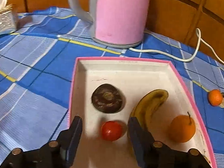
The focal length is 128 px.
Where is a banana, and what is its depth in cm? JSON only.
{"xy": [149, 105], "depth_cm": 16.5}
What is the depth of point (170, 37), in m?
0.407
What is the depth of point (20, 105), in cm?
17.7
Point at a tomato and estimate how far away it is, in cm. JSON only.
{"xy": [111, 130], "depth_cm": 14.2}
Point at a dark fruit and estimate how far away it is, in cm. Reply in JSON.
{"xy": [108, 98], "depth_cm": 17.1}
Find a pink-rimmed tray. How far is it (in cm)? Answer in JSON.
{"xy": [126, 68], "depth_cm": 23.7}
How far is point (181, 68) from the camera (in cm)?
27.0
